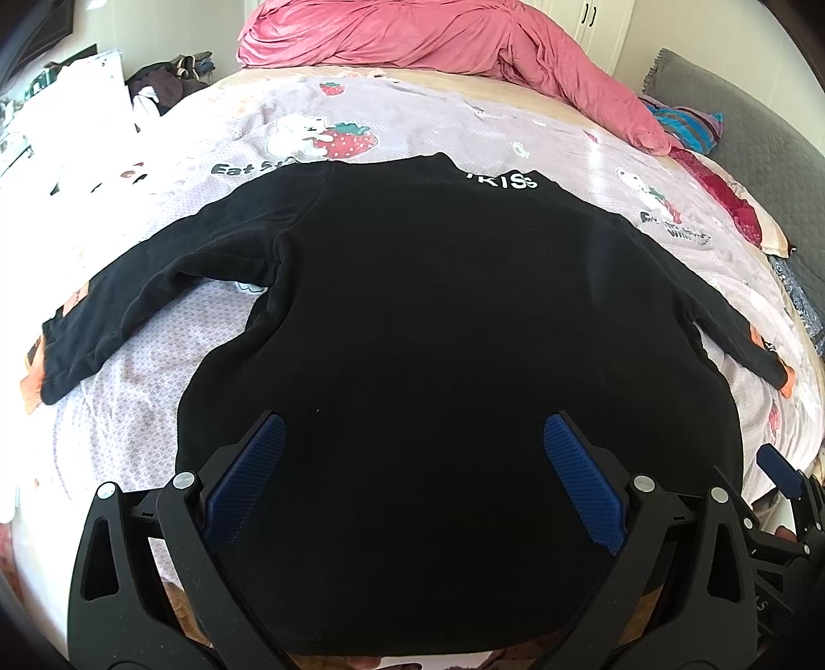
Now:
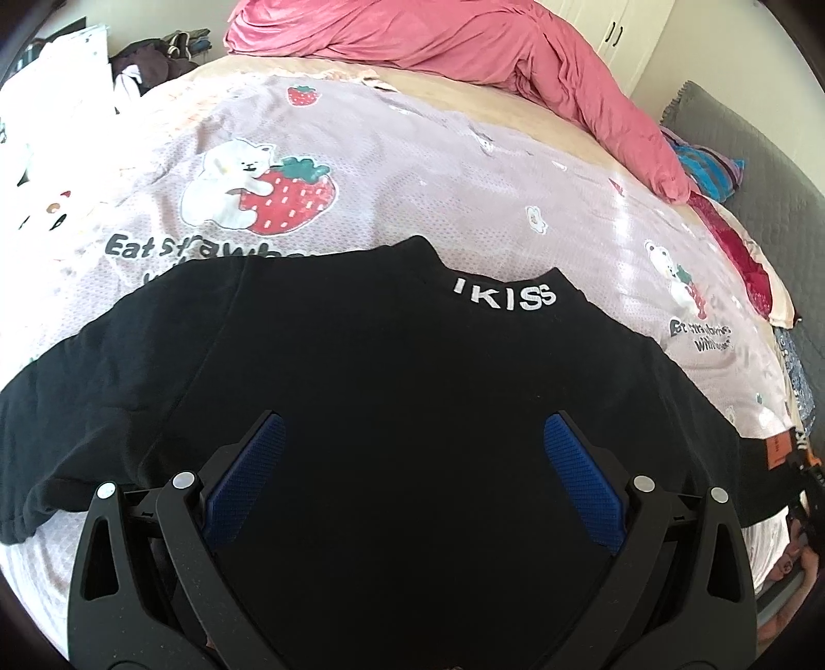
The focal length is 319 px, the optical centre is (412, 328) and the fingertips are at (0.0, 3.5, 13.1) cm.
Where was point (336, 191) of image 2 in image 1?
[378, 139]
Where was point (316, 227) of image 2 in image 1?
[370, 155]
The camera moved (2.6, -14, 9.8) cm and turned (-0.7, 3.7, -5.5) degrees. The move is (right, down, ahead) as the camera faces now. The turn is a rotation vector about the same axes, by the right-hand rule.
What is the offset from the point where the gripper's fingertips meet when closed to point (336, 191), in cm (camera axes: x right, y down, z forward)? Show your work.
Same point in image 1: (378, 139)
Lens distortion: too large to triangulate
Depth ~ 27.0 cm
Right of the camera ~ -7.0 cm
Down from the camera ~ -12.7 cm
From the fingertips = (right, down, depth) - fingertips = (-7.0, -12.7, 27.0) - (0.0, 3.5, 13.1) = (-7.0, -16.2, 13.9) cm
If I closed now, would that point be between the fingertips? no
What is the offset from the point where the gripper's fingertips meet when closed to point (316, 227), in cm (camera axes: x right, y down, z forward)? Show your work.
Same point in image 1: (370, 155)
Lens distortion: too large to triangulate
Depth ~ 24.1 cm
Right of the camera ~ -7.7 cm
Down from the camera ~ -8.2 cm
From the fingertips = (right, down, depth) - fingertips = (-7.7, -8.2, 24.1) - (0.0, 3.5, 13.1) = (-7.7, -11.7, 11.0) cm
If I closed now, would that point be between the fingertips? no
